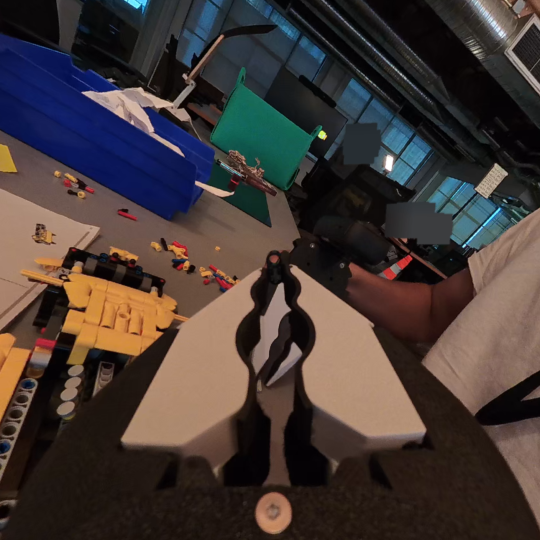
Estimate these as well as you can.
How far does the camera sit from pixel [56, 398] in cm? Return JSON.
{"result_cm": 17.5}
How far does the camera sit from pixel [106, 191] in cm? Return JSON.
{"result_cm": 47.5}
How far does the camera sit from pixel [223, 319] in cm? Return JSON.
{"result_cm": 9.8}
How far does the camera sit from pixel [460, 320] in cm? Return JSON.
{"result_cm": 38.0}
